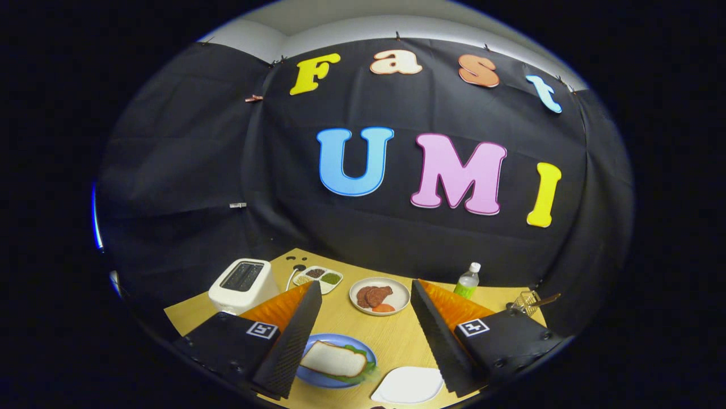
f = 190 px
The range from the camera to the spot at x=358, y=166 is 727 millimetres.
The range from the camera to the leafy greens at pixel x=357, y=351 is 317 millimetres.
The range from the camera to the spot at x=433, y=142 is 608 millimetres.
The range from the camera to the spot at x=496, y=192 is 570 millimetres.
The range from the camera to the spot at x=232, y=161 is 815 millimetres.
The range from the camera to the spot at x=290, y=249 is 977 millimetres.
